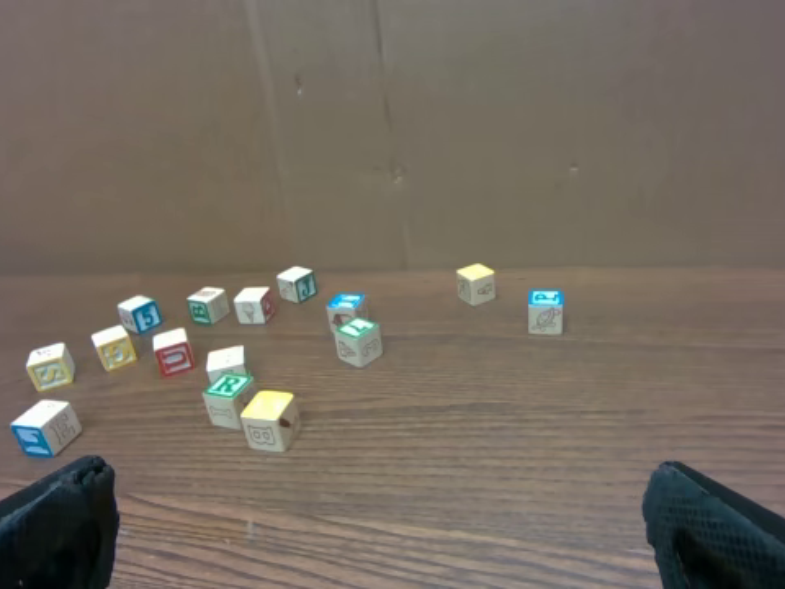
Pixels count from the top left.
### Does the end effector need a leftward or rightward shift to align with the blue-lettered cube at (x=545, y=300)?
right

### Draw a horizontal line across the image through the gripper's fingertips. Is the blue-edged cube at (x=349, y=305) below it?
no

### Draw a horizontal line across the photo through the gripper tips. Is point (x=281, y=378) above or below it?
above

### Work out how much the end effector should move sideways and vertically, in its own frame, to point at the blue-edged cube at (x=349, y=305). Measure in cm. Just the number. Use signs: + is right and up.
(-4.5, -15.3)

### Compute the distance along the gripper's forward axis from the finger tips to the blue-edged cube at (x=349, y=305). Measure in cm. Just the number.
38.9

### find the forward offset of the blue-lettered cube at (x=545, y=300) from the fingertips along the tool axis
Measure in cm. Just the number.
35.9

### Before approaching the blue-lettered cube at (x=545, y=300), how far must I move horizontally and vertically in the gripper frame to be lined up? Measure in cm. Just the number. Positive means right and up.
(13.4, -13.3)

